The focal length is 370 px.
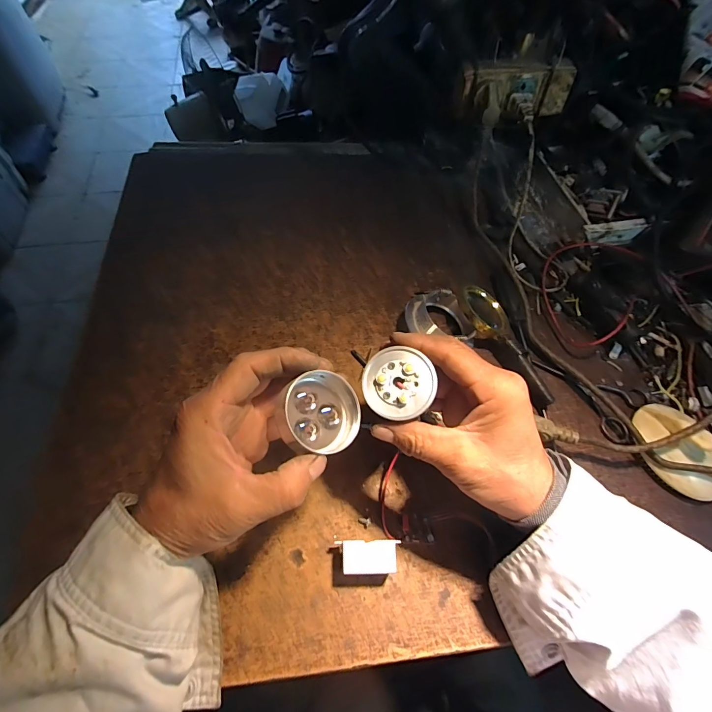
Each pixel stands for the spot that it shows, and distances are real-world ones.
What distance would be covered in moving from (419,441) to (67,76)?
284.5 cm

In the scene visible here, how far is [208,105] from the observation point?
4.045 feet

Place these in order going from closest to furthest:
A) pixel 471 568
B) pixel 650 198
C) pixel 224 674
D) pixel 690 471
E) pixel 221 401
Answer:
pixel 221 401, pixel 224 674, pixel 471 568, pixel 690 471, pixel 650 198

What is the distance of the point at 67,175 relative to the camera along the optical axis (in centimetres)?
162.7

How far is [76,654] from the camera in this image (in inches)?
7.40

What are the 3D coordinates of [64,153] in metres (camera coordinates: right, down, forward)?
(-1.307, -0.908, 1.675)

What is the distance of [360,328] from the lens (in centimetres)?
41.0

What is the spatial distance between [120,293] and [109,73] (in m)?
2.538

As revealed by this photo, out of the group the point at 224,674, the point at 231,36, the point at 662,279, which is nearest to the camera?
the point at 224,674

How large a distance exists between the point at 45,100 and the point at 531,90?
2271 mm

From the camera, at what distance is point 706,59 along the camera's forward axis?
452 mm

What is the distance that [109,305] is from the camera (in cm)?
38.8

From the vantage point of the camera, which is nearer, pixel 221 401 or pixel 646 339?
pixel 221 401

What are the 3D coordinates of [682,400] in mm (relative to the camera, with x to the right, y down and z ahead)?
(347, 47, 397)

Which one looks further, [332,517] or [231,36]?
[231,36]

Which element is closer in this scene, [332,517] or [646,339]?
[332,517]

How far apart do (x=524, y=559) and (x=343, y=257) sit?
0.352 metres

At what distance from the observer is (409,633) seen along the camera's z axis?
0.285 metres

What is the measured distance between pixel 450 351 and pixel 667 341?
345mm

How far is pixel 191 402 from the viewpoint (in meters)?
0.220

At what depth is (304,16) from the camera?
157.2 cm

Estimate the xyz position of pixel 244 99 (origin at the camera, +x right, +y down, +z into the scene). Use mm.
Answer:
(-476, -1092, 1590)

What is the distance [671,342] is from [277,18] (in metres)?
2.381
